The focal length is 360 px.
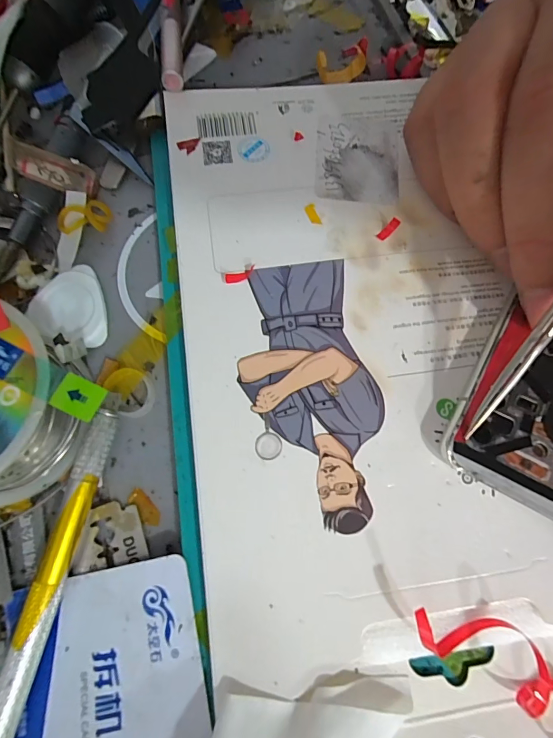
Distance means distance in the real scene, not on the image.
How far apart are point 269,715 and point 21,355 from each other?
105 millimetres

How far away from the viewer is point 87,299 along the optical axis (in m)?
0.126

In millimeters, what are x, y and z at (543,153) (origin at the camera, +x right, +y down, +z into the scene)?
(61, -49, 83)

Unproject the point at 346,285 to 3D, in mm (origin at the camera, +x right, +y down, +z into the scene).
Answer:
(23, -27, 118)

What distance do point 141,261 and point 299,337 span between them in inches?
2.66

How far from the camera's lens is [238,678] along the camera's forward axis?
88mm

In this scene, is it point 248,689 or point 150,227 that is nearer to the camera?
point 248,689

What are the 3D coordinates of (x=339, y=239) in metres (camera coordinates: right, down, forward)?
(0.021, -0.044, 0.123)

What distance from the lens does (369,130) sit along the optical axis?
0.453ft

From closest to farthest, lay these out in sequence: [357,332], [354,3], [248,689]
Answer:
[248,689], [357,332], [354,3]

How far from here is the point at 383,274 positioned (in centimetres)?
12.0

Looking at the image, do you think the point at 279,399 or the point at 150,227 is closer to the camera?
the point at 279,399

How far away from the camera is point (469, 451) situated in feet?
0.321

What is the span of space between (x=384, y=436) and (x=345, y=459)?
1.3cm

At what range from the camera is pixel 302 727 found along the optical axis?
8.3 cm

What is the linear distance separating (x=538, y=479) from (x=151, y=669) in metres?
0.111

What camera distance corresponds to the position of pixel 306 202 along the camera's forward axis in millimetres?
127

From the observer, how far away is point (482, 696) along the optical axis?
0.293ft

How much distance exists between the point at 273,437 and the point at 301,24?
0.615 ft

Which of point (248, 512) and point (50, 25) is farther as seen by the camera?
point (50, 25)

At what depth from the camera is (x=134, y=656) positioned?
95mm

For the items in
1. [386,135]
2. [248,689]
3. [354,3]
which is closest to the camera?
[248,689]

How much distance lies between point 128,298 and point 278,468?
8.0 cm
